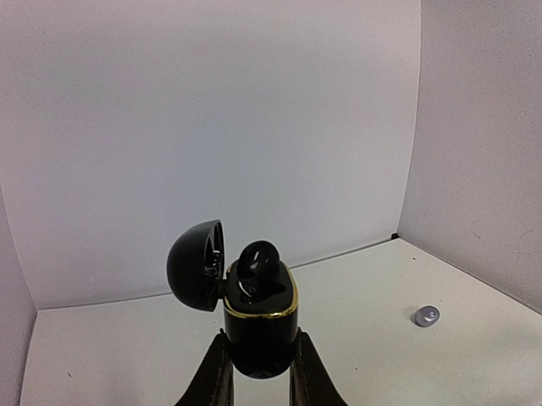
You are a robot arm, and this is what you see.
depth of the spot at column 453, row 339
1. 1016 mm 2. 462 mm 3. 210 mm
2.

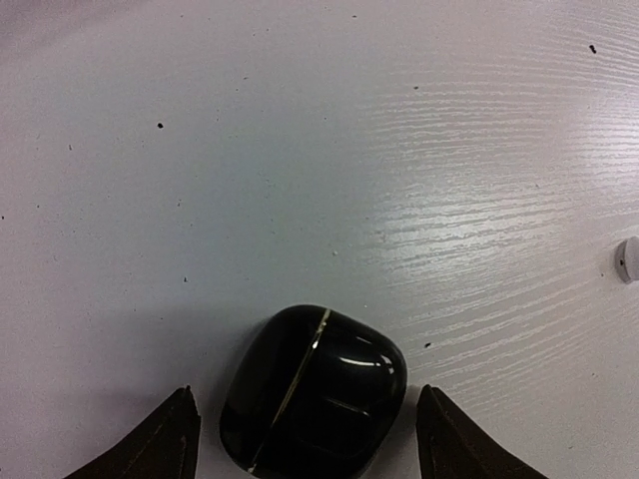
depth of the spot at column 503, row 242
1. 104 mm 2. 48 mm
1.

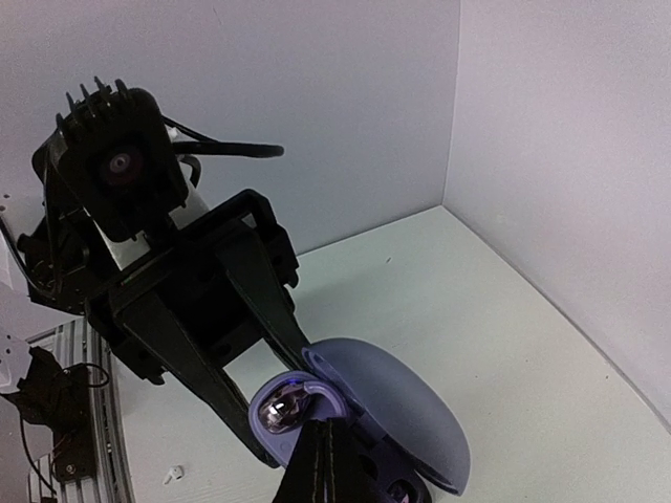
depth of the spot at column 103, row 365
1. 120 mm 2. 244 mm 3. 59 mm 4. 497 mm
4.

